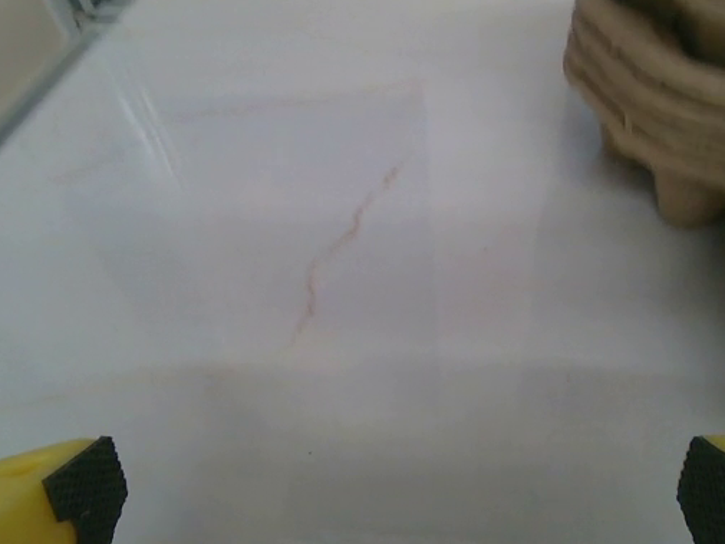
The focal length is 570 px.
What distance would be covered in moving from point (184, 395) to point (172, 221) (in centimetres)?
8.4

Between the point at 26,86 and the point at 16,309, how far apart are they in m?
0.264

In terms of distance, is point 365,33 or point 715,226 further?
point 365,33

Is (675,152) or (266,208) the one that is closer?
(675,152)

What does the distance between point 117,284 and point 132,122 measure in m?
0.112

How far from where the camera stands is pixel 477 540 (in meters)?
0.144

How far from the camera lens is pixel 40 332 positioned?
8.20 inches

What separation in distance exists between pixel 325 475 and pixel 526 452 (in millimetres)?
57

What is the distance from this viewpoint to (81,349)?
201 mm

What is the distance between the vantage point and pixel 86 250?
9.19 inches

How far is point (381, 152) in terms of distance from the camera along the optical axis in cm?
25.1

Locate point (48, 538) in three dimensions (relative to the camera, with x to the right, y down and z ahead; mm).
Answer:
(-43, 37, 80)

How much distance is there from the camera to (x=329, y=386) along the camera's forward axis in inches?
7.04

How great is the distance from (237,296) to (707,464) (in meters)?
0.159

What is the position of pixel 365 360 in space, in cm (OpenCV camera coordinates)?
(0.1, 2.9, 18.3)

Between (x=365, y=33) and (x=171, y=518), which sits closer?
(x=171, y=518)

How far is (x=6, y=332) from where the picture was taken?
210 millimetres

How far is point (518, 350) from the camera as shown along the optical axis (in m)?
0.178

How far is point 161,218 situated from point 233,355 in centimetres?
8.1

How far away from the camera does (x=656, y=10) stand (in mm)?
159

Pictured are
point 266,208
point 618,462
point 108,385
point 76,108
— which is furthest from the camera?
point 76,108

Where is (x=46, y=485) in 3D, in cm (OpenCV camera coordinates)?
(-4.3, 2.9, 7.9)

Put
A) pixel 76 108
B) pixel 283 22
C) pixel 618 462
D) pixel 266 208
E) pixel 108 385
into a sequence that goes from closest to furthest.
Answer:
pixel 618 462 → pixel 108 385 → pixel 266 208 → pixel 76 108 → pixel 283 22
